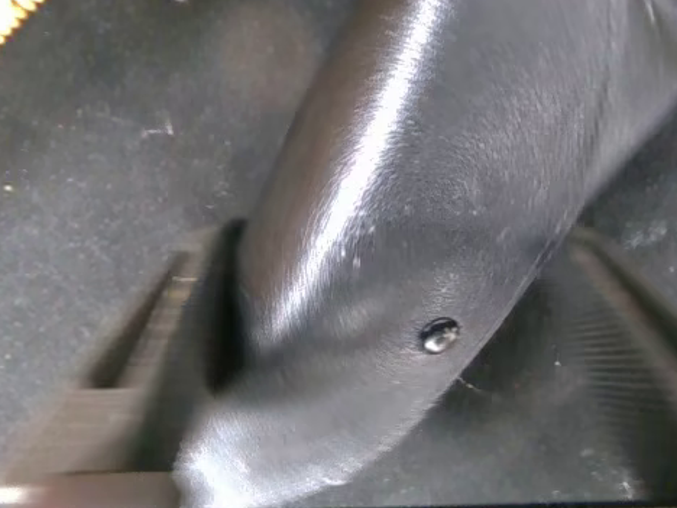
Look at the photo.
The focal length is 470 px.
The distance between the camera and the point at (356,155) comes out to 8.0 cm.
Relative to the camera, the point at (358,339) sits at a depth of 9.6 cm.
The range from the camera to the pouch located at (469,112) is 7.8 cm.
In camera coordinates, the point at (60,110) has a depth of 11.6 cm.
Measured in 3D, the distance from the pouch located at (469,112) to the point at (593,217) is 5.9 cm.
